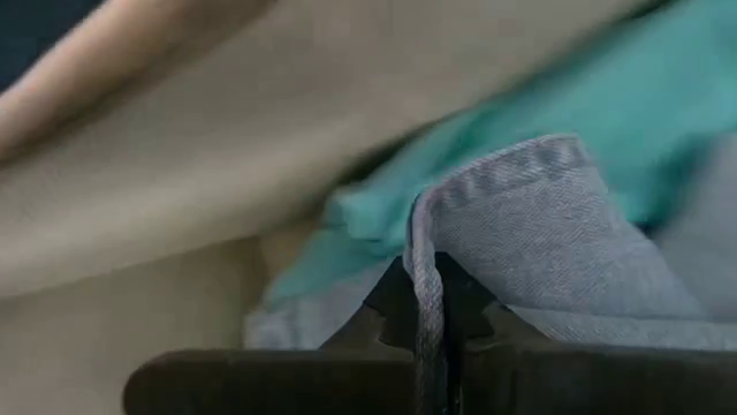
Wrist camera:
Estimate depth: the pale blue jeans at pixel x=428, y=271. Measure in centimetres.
It's 8.8 cm away.
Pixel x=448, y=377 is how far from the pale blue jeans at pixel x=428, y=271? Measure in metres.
Around 0.025 m.
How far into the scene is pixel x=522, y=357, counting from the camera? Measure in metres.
Roughly 0.041 m from the viewpoint.
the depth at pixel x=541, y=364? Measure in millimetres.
About 38 mm.
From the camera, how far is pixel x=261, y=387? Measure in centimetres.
That's 3.4 cm.
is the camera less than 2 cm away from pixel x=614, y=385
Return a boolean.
False
